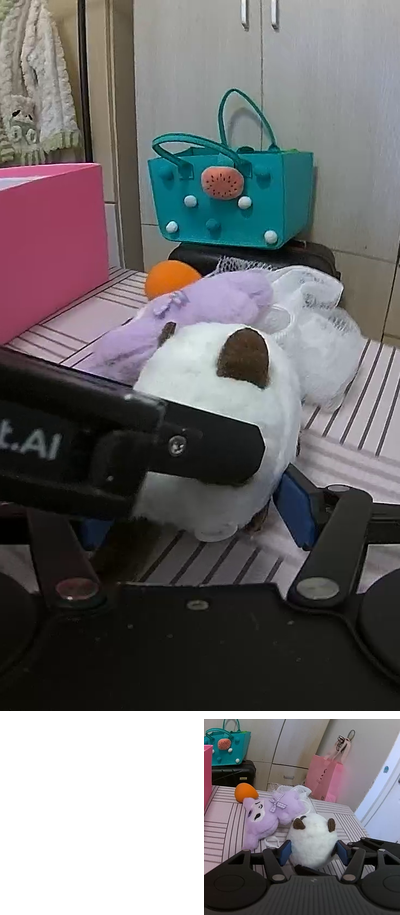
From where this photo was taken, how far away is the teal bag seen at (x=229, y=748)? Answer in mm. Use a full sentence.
In this image, the depth of the teal bag seen at (x=229, y=748) is roughly 520 mm.

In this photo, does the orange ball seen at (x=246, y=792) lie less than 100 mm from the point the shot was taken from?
nope

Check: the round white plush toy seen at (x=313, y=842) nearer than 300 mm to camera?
yep

